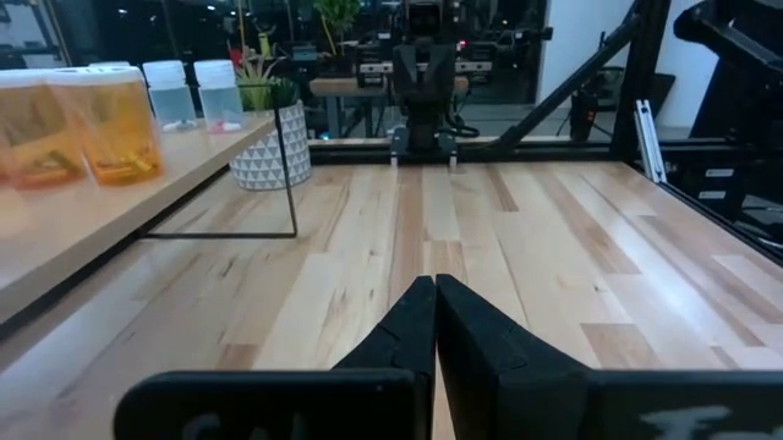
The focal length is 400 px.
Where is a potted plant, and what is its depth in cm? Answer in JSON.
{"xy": [257, 165], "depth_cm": 61.9}
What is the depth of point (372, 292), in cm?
38.4
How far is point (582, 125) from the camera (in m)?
0.833
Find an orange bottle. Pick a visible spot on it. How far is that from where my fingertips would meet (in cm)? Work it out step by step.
Where the fingertips would meet: at (432, 294), depth ≈ 11.0 cm
Orange bottle: at (102, 92), depth ≈ 22.0 cm
Forward = object depth - fingertip depth = 22.0 - 11.0 = 11.0 cm
Right of the fingertips ≈ -17.5 cm
Down from the fingertips ≈ -9.4 cm
Total distance = sqrt(forward^2 + right^2 + down^2) = sqrt(11.0^2 + (-17.5)^2 + (-9.4)^2) = 22.7 cm
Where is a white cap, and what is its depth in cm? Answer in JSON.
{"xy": [77, 75], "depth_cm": 21.3}
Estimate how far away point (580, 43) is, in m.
3.683
